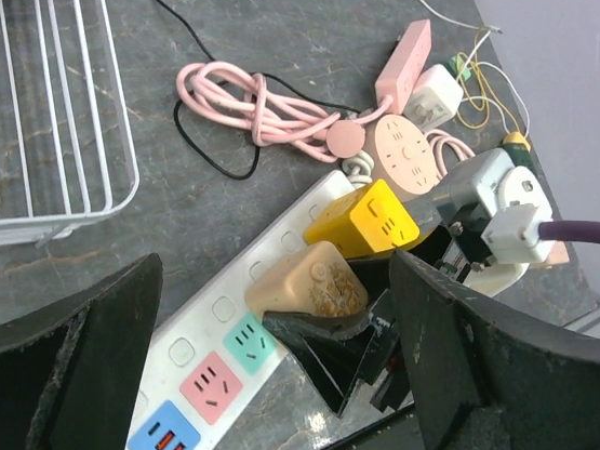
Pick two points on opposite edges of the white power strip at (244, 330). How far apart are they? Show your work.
True span: about 8.1 cm
Edges: (196, 293), (282, 359)
Span in pixels = sqrt((282 - 196)^2 + (359 - 293)^2) = 108 px
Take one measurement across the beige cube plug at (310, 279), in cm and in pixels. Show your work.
True span: about 7.2 cm
Edges: (260, 279), (358, 279)
Span in pixels = 358 - 260 = 98 px
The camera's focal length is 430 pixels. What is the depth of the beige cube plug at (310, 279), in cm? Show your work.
Depth = focal length * true span / span in pixels = 430 * 7.2 / 98 = 31.6 cm
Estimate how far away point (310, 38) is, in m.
0.503
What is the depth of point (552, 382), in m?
0.060
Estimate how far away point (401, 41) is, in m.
0.557
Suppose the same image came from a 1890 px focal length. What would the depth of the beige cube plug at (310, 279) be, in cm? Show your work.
Depth = focal length * true span / span in pixels = 1890 * 7.2 / 98 = 138.9 cm
